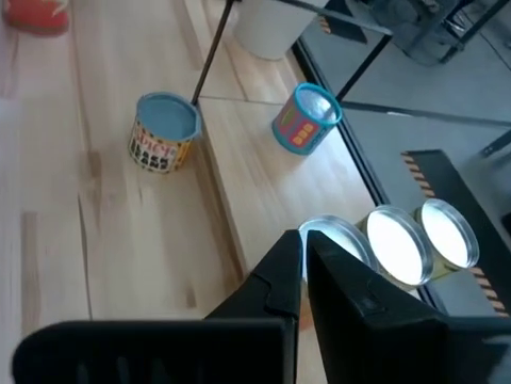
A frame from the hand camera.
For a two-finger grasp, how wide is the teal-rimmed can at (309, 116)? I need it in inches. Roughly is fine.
2
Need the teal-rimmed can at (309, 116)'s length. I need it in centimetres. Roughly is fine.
8
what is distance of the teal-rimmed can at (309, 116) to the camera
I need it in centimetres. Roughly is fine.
38
